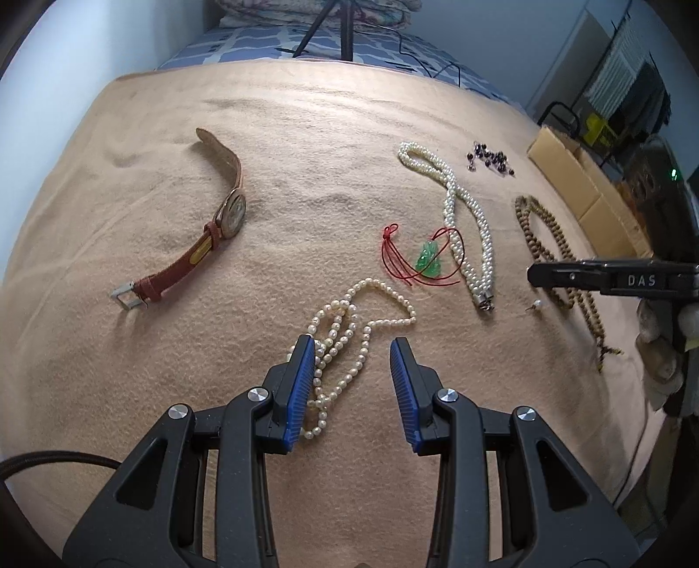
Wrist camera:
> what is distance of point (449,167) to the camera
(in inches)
About 9.1 in
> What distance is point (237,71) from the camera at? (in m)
About 0.284 m
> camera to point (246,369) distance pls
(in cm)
About 12.2 cm
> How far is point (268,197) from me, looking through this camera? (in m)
About 0.179 m
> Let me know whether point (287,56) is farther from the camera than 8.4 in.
Yes
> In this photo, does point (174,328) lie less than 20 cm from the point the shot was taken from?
Yes
